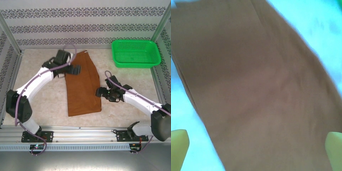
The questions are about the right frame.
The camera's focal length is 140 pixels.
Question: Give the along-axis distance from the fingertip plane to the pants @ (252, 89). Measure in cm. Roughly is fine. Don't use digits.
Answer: nineteen centimetres

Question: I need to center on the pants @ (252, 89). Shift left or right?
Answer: left

